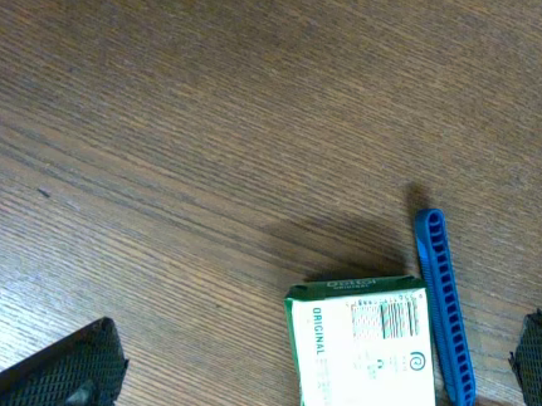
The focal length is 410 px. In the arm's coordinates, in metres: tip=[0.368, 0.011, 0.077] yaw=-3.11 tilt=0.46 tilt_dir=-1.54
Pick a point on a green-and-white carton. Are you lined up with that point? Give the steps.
Green-and-white carton: pixel (360, 333)
Going straight down, the gripper lands at: (321, 273)
Gap right in the picture ≈ 0.014 m
Gap up in the picture ≈ -0.019 m
Picture right, in the arm's axes = (cos(yaw), sin(yaw)) = (cos(-3.11), sin(-3.11)) = (-1.000, -0.032)
Picture up, in the arm's axes = (-sin(yaw), cos(yaw)) = (0.032, -1.000)
Move = gap right * picture right + gap up * picture up = 0.014 * (-1.000, -0.032) + (-0.019) * (0.032, -1.000) = (-0.015, 0.019) m
Target = tip + move = (0.368, 0.011) + (-0.015, 0.019) = (0.353, 0.030) m
Distance to move = sqrt((-0.015)^2 + 0.019^2) = 0.024 m
Lined up (within 0.02 m)? 0.024 >= 0.02, so no
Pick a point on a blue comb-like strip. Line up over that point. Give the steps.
Blue comb-like strip: pixel (429, 219)
Going straight down, the gripper lands at: (321, 273)
Gap right in the picture ≈ 0.046 m
Gap up in the picture ≈ 0.024 m
Picture right, in the arm's axes = (cos(yaw), sin(yaw)) = (cos(-3.11), sin(-3.11)) = (-1.000, -0.032)
Picture up, in the arm's axes = (-sin(yaw), cos(yaw)) = (0.032, -1.000)
Move = gap right * picture right + gap up * picture up = 0.046 * (-1.000, -0.032) + 0.024 * (0.032, -1.000) = (-0.045, -0.025) m
Target = tip + move = (0.368, 0.011) + (-0.045, -0.025) = (0.323, -0.014) m
Distance to move = sqrt((-0.045)^2 + (-0.025)^2) = 0.051 m
Lined up to begin with (within 0.02 m)? 0.051 >= 0.02, so no
